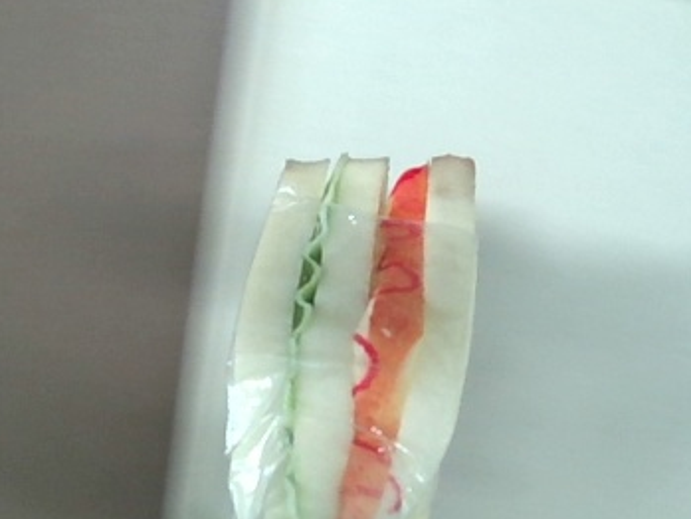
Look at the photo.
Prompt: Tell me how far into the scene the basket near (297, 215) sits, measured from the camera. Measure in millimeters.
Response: not visible

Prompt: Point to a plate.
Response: not in this picture

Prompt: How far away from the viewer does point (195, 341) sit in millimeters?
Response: 299 millimeters

